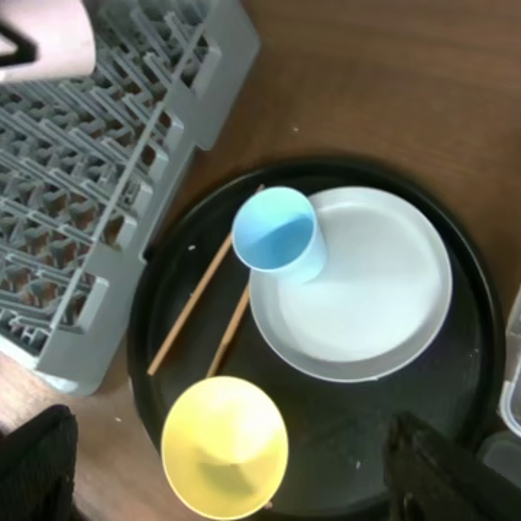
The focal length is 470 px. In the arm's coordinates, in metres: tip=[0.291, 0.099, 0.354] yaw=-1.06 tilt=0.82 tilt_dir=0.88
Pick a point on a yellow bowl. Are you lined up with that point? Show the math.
Yellow bowl: at (225, 436)
Spot straight below the gripper: (376, 419)
Offset right in the picture ≈ -0.144 m
Offset up in the picture ≈ -0.017 m
Picture right, in the arm's axes = (cos(yaw), sin(yaw)) = (cos(-1.06), sin(-1.06)) = (0.489, -0.872)
Picture up, in the arm's axes = (-sin(yaw), cos(yaw)) = (0.872, 0.489)
Move = offset right × picture right + offset up × picture up = -0.144 × (0.489, -0.872) + (-0.017) × (0.872, 0.489) = (-0.085, 0.117) m
Target = tip + move = (0.291, 0.099) + (-0.085, 0.117) = (0.206, 0.216) m
Length of the move = √((-0.085)² + 0.117²) = 0.145 m
Lined up (within 0.02 m)? 0.145 ≥ 0.02, so no
